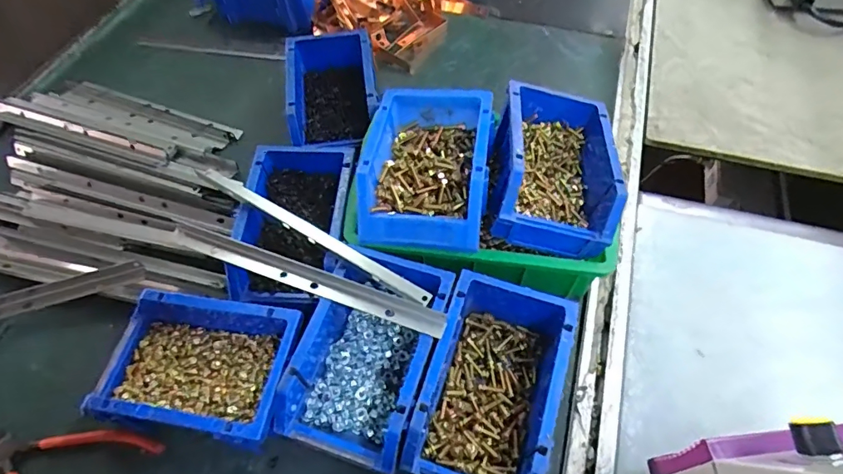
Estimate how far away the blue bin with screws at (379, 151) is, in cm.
43.3
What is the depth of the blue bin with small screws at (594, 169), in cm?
43.4
